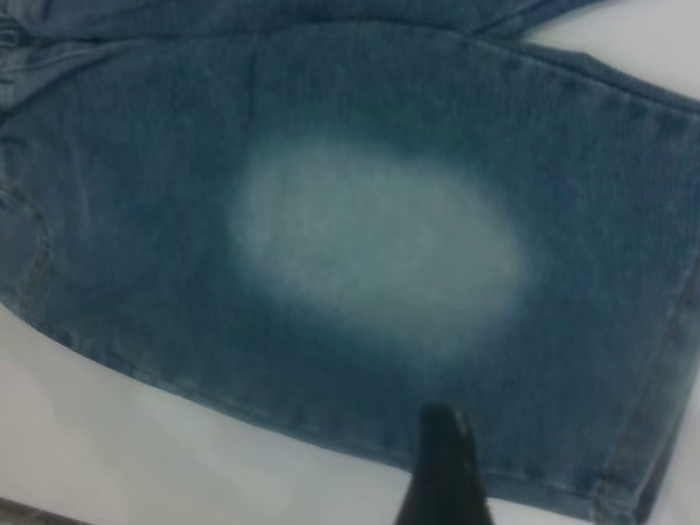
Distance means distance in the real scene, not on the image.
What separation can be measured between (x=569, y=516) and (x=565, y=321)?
0.09 meters

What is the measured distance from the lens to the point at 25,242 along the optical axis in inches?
18.32

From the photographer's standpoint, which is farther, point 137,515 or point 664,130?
point 137,515

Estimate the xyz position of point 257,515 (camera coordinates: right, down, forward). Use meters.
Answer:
(-0.049, 0.135, 0.380)

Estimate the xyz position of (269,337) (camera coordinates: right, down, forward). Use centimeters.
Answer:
(-4.4, 4.1, 38.1)

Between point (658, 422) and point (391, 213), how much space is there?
0.15 meters

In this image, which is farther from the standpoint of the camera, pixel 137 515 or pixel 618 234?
pixel 137 515

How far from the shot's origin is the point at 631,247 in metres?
0.31

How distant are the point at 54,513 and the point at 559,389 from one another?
31.6 centimetres

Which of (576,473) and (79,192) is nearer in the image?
(576,473)

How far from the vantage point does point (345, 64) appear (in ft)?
1.21

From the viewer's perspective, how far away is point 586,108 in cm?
32.6

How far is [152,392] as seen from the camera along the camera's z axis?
41.9 centimetres

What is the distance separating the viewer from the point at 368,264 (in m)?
0.36

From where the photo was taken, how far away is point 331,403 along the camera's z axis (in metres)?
0.36

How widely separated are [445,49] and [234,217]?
0.478ft

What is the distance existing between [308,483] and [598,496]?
0.472 ft

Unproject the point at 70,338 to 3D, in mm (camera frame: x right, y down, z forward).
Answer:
(-174, 48, 443)

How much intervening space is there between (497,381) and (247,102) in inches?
7.98

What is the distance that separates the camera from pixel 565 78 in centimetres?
33.0

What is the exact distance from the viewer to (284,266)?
38.1 centimetres
